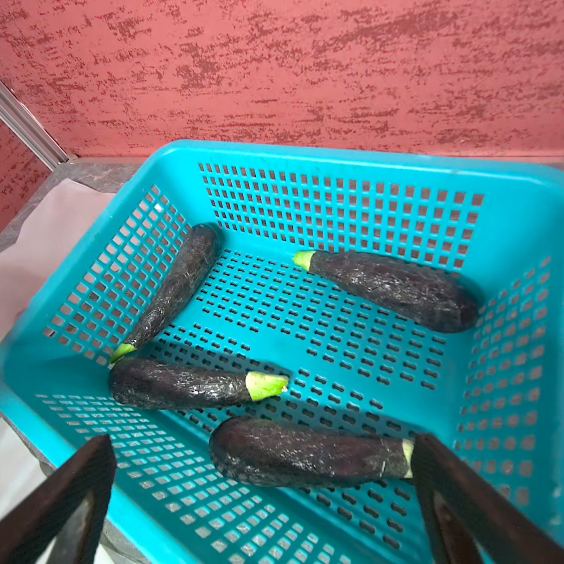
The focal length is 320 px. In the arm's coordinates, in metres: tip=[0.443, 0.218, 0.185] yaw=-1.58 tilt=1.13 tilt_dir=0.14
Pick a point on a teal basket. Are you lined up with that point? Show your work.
Teal basket: pixel (504, 386)
Spot straight below the gripper: (335, 499)
Offset right in the picture ≈ 0.107 m
Offset up in the picture ≈ 0.045 m
Picture right, in the arm's axes = (cos(yaw), sin(yaw)) = (cos(-1.58), sin(-1.58)) = (-0.009, -1.000)
Picture up, in the arm's axes = (-sin(yaw), cos(yaw)) = (1.000, -0.009)
Move = offset right * picture right + offset up * picture up = 0.107 * (-0.009, -1.000) + 0.045 * (1.000, -0.009) = (0.044, -0.107) m
Goal = tip + move = (0.443, 0.218) + (0.044, -0.107) = (0.487, 0.111) m
Distance to move = sqrt(0.044^2 + (-0.107)^2) = 0.116 m
Lined up (within 0.02 m)? 0.116 >= 0.02, so no
